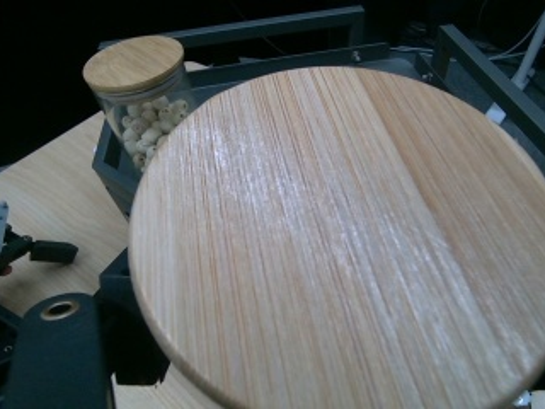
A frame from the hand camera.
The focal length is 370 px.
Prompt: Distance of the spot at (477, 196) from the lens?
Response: 7 cm

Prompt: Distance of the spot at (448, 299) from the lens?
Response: 6 cm

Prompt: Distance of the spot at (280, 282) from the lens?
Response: 6 cm

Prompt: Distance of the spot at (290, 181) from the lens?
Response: 8 cm

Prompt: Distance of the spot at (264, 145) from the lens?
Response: 8 cm

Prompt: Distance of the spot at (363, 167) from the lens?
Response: 8 cm

